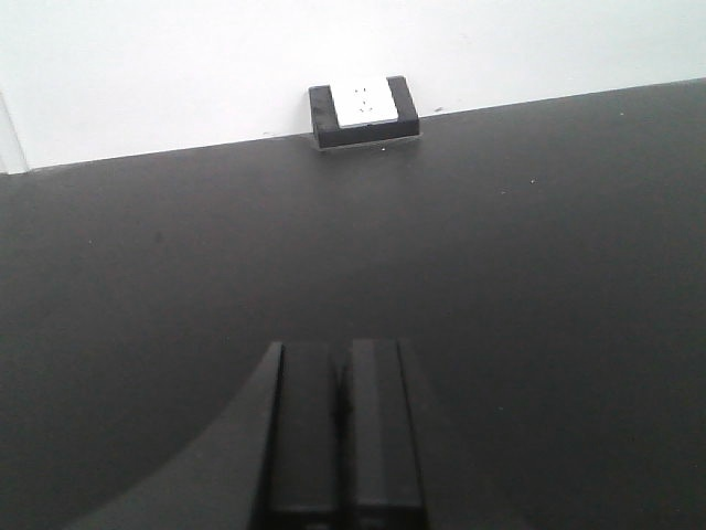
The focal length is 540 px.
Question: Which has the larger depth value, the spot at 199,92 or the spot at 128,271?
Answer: spot at 199,92

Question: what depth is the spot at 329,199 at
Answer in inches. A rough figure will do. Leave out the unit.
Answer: 24

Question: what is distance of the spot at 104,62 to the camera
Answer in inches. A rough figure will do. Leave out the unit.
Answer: 30

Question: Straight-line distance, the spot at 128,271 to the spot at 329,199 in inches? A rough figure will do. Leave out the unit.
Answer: 9

